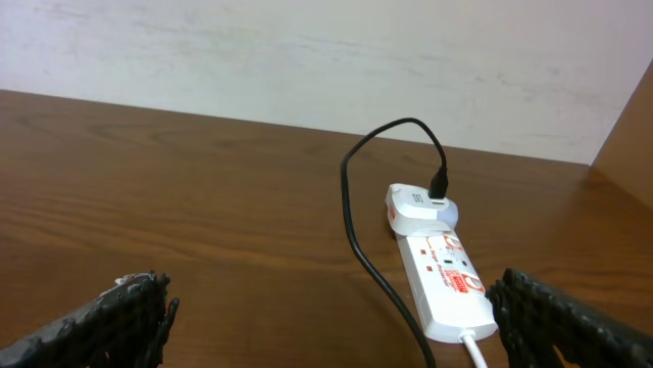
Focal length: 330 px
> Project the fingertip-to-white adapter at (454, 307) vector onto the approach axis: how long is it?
approx. 13.4 cm
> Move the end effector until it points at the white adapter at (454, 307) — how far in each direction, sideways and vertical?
right by 10.7 cm / down by 13.5 cm
